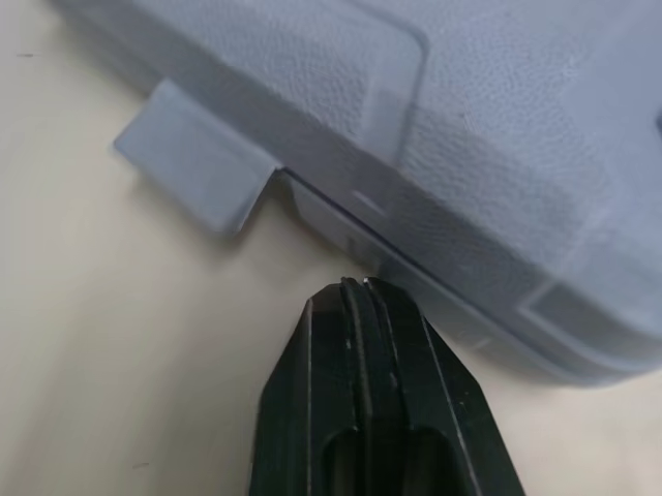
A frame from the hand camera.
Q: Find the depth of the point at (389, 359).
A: 6.3 cm
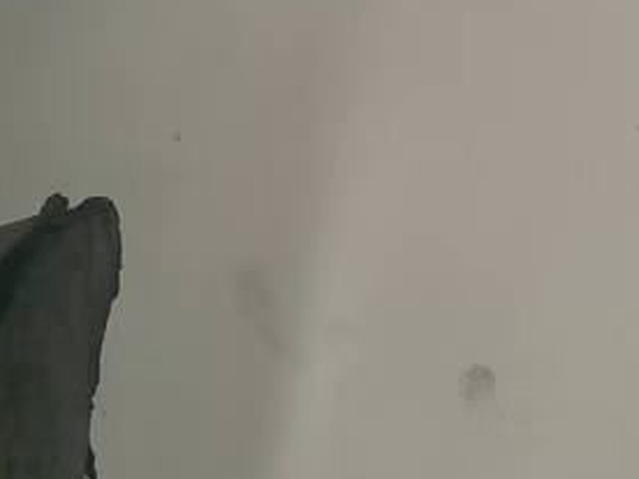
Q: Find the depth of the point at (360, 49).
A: 18.4 cm
